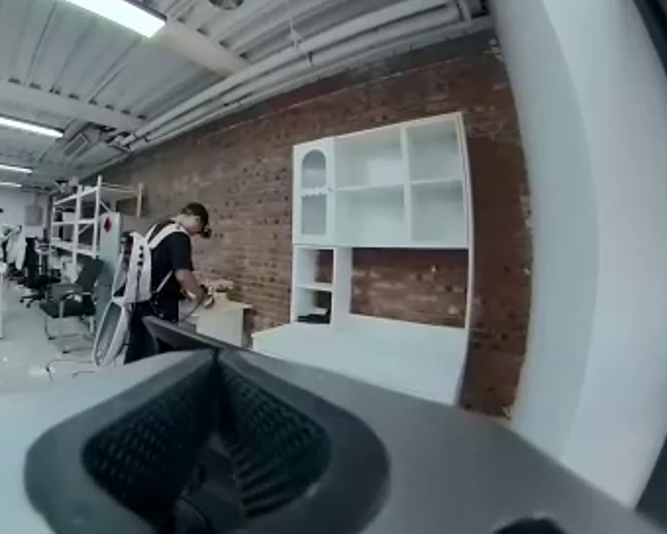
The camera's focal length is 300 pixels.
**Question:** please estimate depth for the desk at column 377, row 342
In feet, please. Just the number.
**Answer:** 5.3

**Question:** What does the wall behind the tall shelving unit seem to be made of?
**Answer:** It appears to be made of brick.

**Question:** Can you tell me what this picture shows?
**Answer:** A person wearing a white harness-like pack stands working at a small table in a workshop-like room, with a hutch and desk against the wall and part of a dark gripper in the foreground.

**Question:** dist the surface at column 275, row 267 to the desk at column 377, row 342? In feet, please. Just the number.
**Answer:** 3.5

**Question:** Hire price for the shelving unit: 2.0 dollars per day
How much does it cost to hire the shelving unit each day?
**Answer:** 2.0 dollars per day

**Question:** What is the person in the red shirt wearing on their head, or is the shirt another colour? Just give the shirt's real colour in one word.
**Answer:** Black

